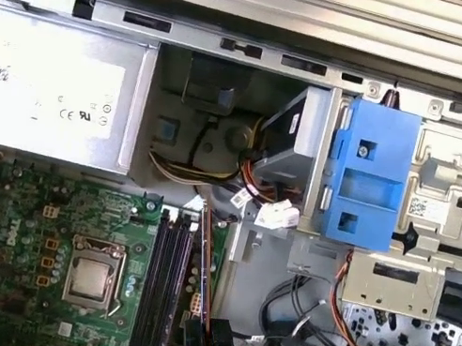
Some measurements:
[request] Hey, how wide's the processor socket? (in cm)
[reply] 5.0 cm
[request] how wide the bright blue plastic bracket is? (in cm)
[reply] 4.1 cm
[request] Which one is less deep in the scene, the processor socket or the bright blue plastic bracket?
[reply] the bright blue plastic bracket
